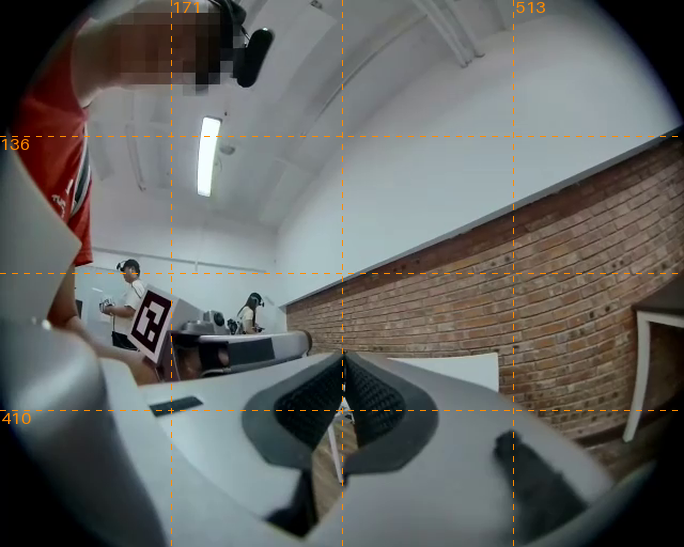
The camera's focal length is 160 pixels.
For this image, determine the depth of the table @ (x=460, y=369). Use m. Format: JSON {"estimate_m": 0.57}
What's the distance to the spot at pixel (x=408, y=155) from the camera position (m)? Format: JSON {"estimate_m": 1.08}
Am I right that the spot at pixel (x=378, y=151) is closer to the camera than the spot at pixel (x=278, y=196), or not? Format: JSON {"estimate": true}
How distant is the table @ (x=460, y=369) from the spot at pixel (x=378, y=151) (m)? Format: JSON {"estimate_m": 1.81}
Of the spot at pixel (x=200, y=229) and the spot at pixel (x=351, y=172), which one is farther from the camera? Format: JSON {"estimate": "spot at pixel (x=200, y=229)"}
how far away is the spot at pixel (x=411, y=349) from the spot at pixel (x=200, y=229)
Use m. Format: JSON {"estimate_m": 3.80}
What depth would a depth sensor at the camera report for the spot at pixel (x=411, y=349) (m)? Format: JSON {"estimate_m": 1.06}
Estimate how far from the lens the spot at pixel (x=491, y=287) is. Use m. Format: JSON {"estimate_m": 0.72}
